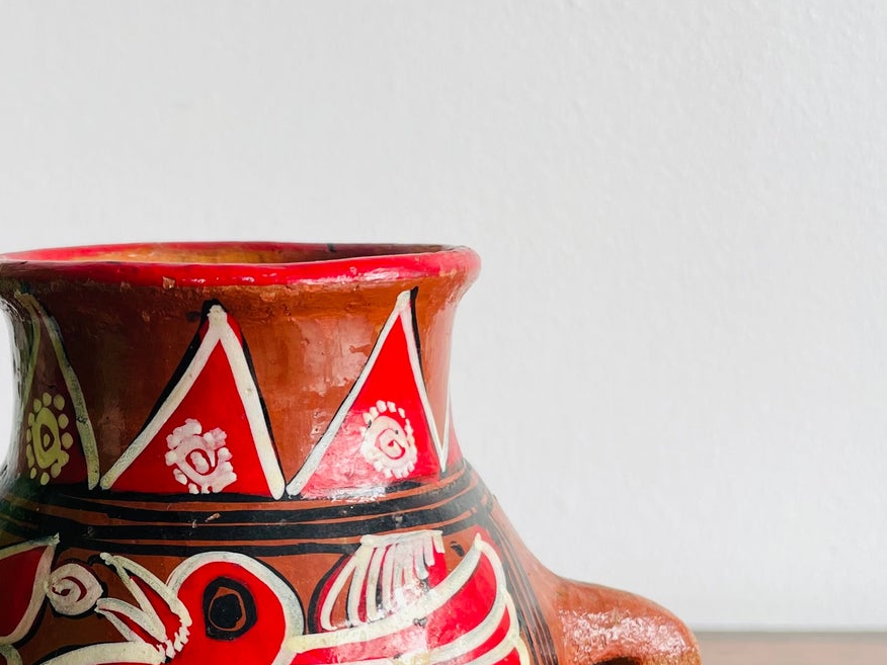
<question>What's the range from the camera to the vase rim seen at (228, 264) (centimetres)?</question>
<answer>38 cm.</answer>
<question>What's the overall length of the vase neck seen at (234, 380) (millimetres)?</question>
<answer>65 mm.</answer>
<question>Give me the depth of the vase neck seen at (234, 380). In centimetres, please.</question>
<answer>36 cm.</answer>
